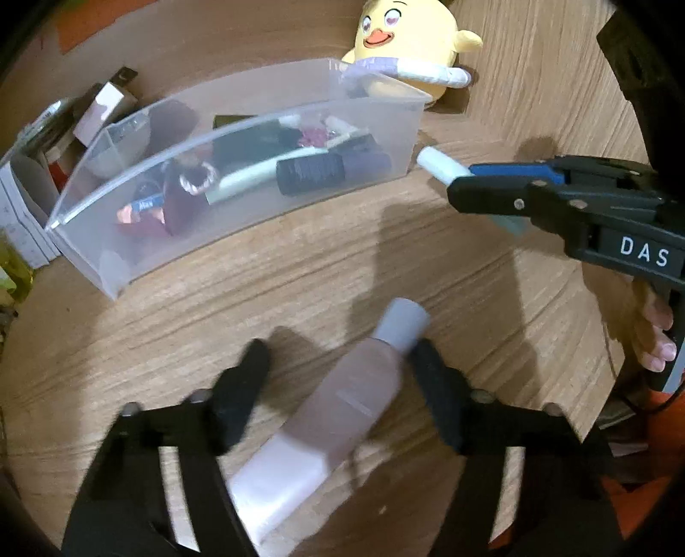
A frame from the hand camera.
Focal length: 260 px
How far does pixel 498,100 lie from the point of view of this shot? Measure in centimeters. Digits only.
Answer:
24.5
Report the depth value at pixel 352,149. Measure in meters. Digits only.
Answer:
0.157
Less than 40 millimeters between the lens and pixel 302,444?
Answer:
Nope.
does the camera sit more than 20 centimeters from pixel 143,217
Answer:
Nope.
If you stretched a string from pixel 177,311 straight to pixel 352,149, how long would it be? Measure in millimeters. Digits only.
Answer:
150
